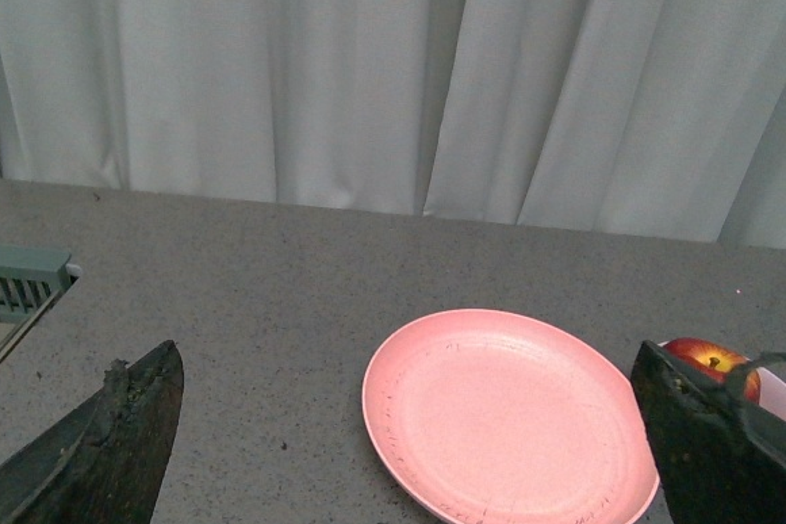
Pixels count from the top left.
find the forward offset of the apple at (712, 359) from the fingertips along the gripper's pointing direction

The apple at (712, 359): 0.241 m.

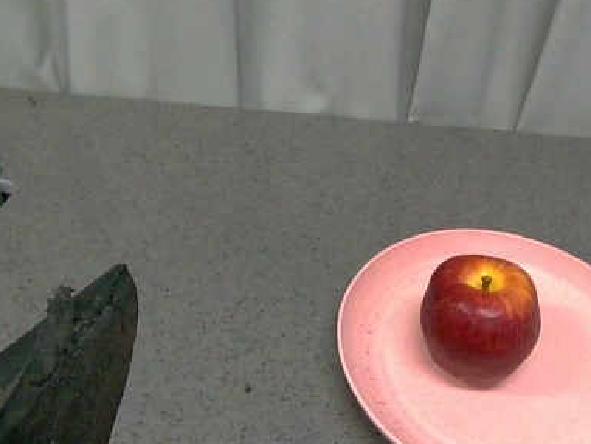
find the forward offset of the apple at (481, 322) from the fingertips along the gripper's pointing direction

The apple at (481, 322): 0.201 m.

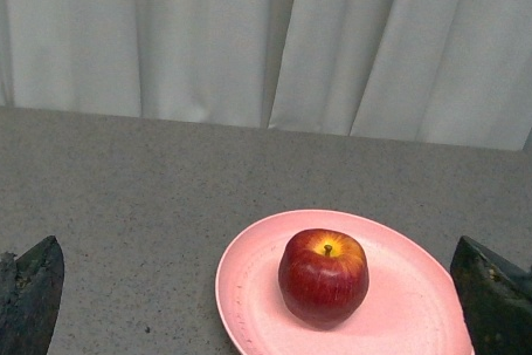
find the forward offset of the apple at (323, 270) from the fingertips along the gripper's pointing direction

The apple at (323, 270): 0.206 m.

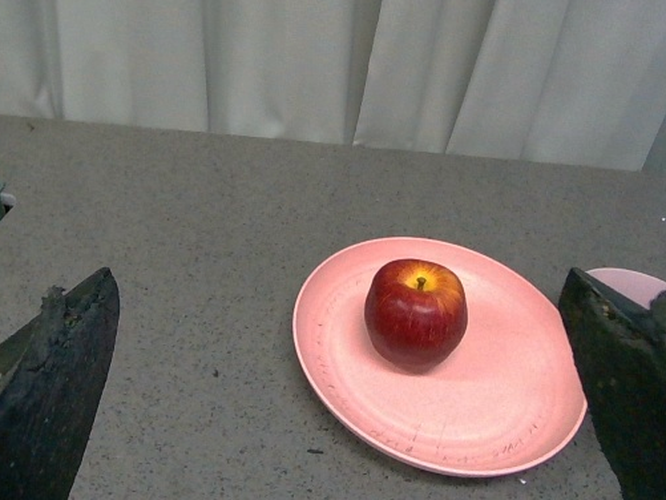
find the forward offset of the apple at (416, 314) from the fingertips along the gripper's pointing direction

The apple at (416, 314): 0.201 m.

